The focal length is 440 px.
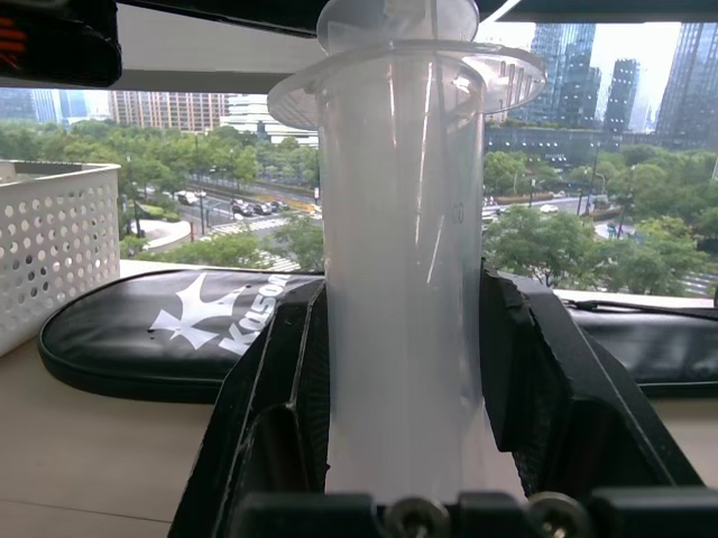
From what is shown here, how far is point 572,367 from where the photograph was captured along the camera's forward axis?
6.1 centimetres

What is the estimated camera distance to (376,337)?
0.281 feet

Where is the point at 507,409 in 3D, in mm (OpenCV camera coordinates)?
(26, 24, 73)

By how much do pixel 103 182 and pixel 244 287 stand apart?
0.440 feet

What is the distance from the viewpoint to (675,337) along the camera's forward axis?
1.068ft

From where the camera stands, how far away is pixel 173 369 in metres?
0.259

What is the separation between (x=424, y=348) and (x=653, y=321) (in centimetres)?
33.5

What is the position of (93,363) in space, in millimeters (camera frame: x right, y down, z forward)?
(-154, 57, 260)

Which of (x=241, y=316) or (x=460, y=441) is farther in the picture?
(x=241, y=316)

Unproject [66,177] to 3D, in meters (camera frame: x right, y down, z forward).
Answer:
(-0.194, -0.061, 0.296)

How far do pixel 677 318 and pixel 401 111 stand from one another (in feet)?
1.205

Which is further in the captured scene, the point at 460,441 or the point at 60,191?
the point at 60,191

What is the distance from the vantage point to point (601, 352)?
0.064 m

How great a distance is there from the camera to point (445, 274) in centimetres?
8.4

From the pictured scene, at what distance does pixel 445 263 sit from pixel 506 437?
32mm

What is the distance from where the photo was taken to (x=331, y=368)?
0.304ft

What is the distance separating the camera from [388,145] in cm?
8.1

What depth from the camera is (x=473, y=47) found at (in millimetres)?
78

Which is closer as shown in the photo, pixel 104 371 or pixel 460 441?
pixel 460 441

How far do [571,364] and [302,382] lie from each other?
3.8 centimetres
